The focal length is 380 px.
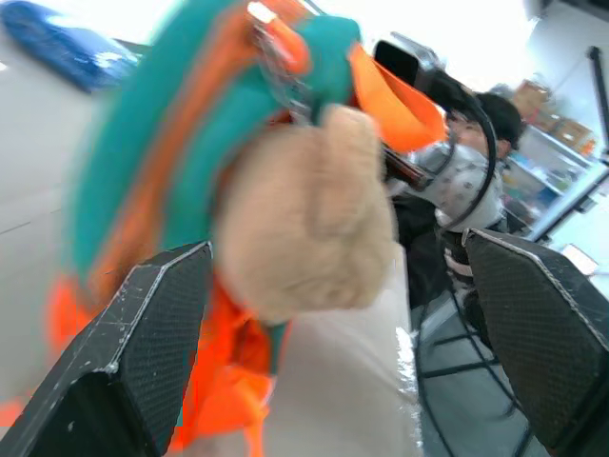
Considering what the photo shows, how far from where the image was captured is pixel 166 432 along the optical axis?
70 millimetres

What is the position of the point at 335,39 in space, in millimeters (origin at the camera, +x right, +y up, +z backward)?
(13, 81, -159)

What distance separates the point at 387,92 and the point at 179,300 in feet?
0.468

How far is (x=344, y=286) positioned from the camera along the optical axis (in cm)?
14.5

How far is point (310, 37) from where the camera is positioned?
150 millimetres

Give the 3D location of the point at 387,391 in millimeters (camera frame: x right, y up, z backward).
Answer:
(91, -178, -411)

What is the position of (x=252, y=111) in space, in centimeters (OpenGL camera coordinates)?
(-1.9, 4.3, -13.8)

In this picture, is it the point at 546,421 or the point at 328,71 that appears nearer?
the point at 546,421

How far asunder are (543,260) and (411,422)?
1.231 feet

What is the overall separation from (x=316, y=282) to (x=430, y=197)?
0.718 feet

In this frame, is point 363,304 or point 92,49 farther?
point 92,49

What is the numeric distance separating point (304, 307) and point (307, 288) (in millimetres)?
11

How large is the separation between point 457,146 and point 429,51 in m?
0.105

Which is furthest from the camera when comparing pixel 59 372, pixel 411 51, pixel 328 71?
pixel 411 51

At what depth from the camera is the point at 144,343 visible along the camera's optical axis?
6.4cm

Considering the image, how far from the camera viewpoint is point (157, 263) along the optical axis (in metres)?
0.077

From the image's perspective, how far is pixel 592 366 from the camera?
6.0cm

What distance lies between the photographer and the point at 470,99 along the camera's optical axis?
217 millimetres

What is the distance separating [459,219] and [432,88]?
5.56 inches

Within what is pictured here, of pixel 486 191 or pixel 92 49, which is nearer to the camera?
pixel 486 191

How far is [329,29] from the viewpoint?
0.524 ft

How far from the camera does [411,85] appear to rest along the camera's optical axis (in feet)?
0.745

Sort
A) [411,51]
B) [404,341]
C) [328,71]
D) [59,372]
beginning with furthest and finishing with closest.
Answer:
[404,341] → [411,51] → [328,71] → [59,372]
